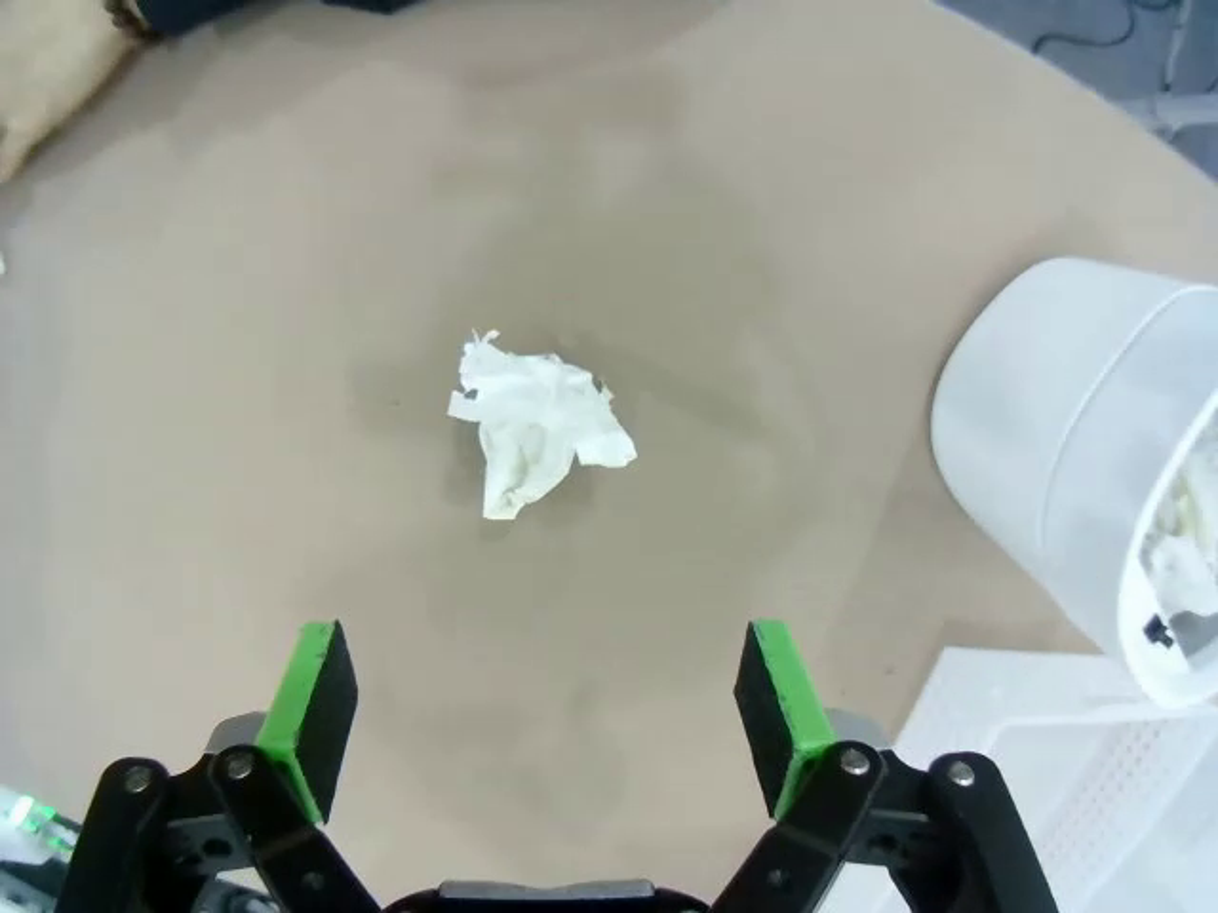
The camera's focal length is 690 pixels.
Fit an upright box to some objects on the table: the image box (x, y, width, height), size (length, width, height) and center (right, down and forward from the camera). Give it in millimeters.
1. crumpled white tissue: [447, 331, 191, 188], [64, 61, 32], [-32, -17, 254] mm

